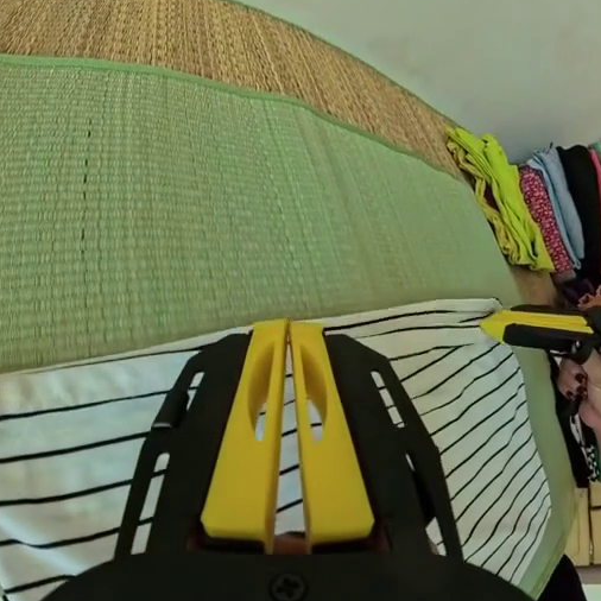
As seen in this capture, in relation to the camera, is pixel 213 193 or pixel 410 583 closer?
pixel 410 583

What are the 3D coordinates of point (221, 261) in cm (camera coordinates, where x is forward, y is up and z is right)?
(30.8, 3.6, -7.3)

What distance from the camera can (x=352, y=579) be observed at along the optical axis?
0.04 meters

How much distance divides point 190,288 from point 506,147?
57.72 inches

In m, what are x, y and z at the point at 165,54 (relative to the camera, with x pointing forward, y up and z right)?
(0.380, 0.350, -0.182)

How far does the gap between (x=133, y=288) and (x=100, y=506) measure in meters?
0.17

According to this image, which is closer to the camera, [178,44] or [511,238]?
[178,44]

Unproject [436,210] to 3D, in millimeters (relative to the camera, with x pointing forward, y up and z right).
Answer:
(625, 179, 266)

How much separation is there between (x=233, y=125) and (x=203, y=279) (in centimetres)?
22.7

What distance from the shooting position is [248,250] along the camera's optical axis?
13.00 inches

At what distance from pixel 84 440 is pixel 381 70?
1.07m

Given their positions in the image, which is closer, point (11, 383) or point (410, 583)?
point (410, 583)

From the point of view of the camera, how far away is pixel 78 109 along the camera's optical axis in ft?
0.91

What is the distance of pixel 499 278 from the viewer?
2.323 ft

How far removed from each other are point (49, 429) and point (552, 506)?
880 mm

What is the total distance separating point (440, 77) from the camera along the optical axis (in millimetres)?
872

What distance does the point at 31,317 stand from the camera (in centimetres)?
19.9

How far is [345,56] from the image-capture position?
721mm

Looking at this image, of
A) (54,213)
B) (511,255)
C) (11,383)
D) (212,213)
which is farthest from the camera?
(511,255)

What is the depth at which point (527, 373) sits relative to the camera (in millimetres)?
617

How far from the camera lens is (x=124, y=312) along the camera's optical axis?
24.0cm

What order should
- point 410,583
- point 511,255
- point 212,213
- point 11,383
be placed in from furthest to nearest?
point 511,255 → point 212,213 → point 11,383 → point 410,583

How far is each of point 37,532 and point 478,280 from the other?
735mm
